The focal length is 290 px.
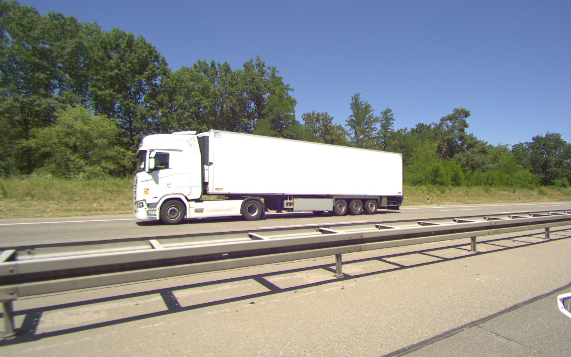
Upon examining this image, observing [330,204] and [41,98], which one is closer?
[330,204]

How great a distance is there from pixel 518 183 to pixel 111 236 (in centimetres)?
7100

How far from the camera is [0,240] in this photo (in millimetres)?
8037

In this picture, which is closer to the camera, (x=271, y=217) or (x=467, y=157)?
(x=271, y=217)

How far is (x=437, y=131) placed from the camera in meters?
71.4

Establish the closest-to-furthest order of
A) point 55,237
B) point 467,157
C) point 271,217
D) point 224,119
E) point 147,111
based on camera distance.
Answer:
1. point 55,237
2. point 271,217
3. point 147,111
4. point 224,119
5. point 467,157

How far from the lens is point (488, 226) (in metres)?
6.44

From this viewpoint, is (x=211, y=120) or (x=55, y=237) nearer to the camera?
(x=55, y=237)

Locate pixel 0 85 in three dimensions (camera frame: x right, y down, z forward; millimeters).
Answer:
(-27390, -8698, 27907)

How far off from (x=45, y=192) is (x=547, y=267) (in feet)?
81.4

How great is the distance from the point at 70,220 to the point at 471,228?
16.1m

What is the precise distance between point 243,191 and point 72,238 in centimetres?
722

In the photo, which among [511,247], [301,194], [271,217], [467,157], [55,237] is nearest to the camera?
[511,247]

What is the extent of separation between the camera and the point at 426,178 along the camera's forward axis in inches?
1826

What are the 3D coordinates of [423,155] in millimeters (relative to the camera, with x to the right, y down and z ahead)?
(27911, -4977, 59923)

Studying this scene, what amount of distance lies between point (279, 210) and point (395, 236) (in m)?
10.7

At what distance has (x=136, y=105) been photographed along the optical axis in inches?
1318

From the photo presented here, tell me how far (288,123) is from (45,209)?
2740cm

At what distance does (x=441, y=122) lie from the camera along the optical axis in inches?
2429

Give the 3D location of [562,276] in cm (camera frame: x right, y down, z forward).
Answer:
(463, 154, 493)

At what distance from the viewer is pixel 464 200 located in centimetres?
3970

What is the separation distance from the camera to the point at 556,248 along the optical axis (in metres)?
7.06

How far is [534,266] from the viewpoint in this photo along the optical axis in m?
5.38
